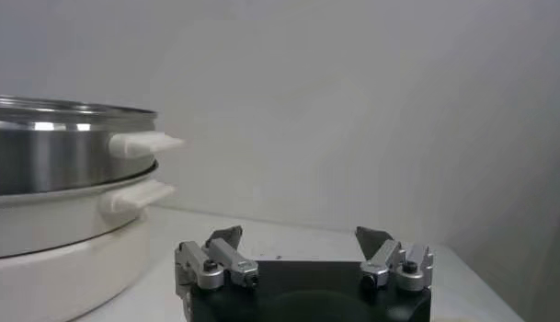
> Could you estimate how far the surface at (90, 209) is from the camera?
29.8 cm.
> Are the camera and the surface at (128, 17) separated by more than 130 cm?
Nope.
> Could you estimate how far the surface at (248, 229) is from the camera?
61.0 cm.
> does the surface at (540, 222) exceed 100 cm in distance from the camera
Nope.
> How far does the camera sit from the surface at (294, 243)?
57.4 cm.
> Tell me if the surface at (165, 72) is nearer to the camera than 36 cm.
Nope.
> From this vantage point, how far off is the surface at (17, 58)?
67.5 cm.
